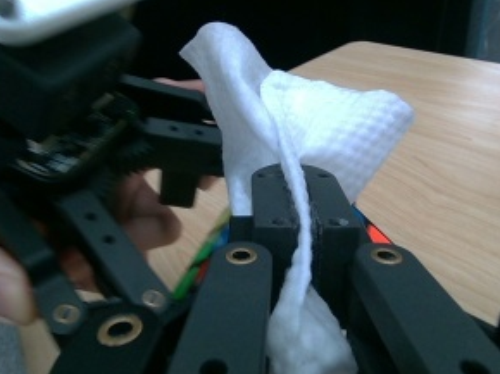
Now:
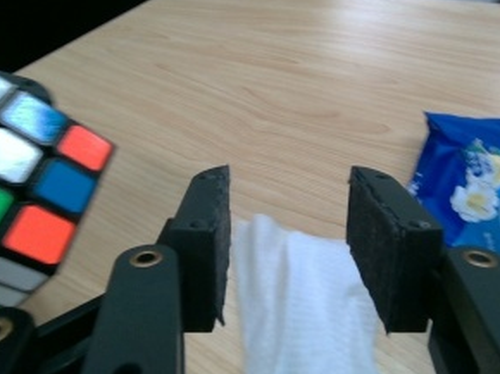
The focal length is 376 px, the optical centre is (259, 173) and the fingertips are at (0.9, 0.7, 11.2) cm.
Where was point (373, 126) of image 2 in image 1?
out of view
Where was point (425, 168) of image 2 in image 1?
out of view
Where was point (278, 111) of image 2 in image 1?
[456, 187]
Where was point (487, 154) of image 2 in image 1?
out of view
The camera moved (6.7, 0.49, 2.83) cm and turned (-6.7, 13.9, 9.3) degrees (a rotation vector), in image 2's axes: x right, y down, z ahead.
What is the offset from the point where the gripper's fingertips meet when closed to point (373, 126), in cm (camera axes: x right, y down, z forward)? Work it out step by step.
Same point in image 1: out of view, so can't triangulate
Depth ≈ 28.5 cm
Right of the camera = (x − centre x) × depth / focal length = (373 − 259) × 28.5 / 376 = 8.6 cm
Down from the camera = (y − centre y) × depth / focal length = (126 − 173) × 28.5 / 376 = -3.6 cm
Offset = (right, down, depth) − fingertips = (8.6, -3.6, 28.5) − (0.9, 0.7, 11.2) = (7.7, -4.3, 17.3) cm
Would closing now pinch that exact spot? no
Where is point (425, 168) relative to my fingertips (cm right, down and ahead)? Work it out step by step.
Same point in image 1: out of view, so can't triangulate
Depth ≈ 22.5 cm
Right of the camera = (x − centre x) × depth / focal length = (425 − 259) × 22.5 / 376 = 9.9 cm
Down from the camera = (y − centre y) × depth / focal length = (168 − 173) × 22.5 / 376 = -0.3 cm
Offset = (right, down, depth) − fingertips = (9.9, -0.3, 22.5) − (0.9, 0.7, 11.2) = (9.0, -1.0, 11.3) cm
Would closing now pinch that exact spot? no
